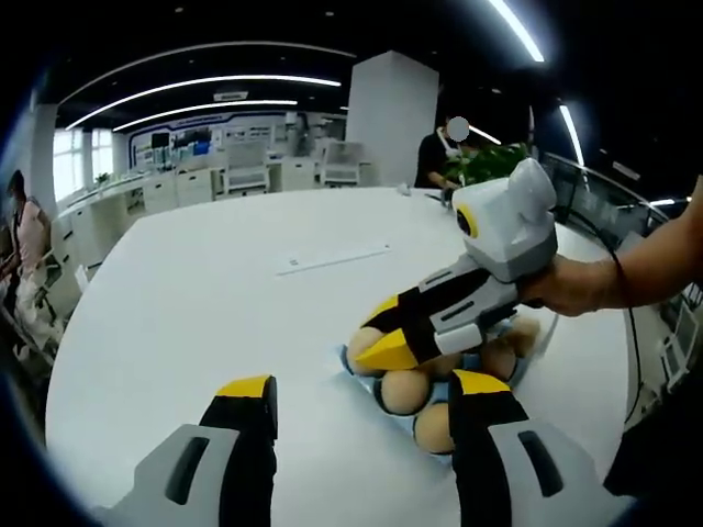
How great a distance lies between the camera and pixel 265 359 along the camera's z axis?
0.740 feet

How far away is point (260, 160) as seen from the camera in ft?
6.83

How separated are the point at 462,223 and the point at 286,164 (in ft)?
8.34

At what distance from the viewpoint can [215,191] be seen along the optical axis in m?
2.05

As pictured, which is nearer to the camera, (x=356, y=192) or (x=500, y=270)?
(x=500, y=270)

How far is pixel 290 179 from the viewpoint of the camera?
2380mm

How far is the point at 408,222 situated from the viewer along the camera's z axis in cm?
66.9

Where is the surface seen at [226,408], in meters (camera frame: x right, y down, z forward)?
(-0.048, 0.051, 0.063)

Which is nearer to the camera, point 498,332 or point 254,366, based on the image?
point 254,366

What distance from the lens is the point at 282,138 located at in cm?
583.0

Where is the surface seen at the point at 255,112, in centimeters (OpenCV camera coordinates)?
(-297.5, -446.8, 514.6)

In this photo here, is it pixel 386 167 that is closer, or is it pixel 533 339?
pixel 533 339

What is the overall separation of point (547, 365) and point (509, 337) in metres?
0.11

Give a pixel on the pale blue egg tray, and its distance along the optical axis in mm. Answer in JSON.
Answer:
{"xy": [348, 371], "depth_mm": 205}

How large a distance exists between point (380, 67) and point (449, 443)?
388.0 cm

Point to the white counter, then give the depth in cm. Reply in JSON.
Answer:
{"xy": [219, 307], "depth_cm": 28.2}

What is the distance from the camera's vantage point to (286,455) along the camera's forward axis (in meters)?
0.14

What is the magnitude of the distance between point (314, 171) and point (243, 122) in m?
5.00

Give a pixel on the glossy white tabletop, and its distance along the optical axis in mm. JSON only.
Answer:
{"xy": [199, 296], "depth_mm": 294}

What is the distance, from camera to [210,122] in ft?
14.81
